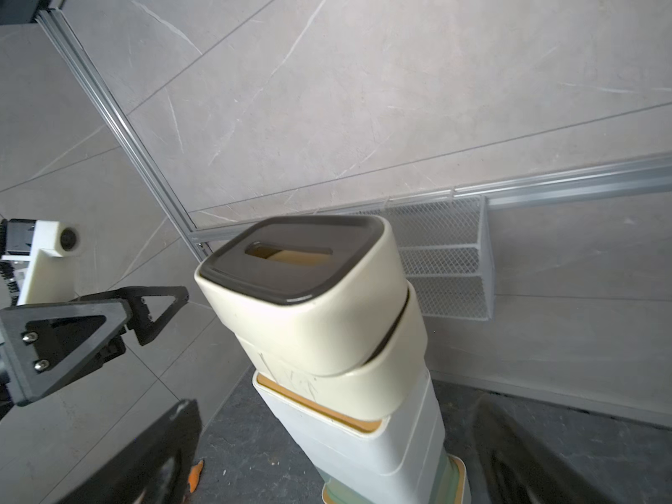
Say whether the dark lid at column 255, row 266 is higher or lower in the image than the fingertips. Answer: higher
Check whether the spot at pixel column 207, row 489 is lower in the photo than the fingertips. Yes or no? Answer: yes
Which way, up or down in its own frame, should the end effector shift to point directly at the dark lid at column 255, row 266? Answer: down
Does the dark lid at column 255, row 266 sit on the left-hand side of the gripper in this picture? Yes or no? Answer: yes
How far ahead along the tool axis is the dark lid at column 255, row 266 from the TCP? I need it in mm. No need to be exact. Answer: 150
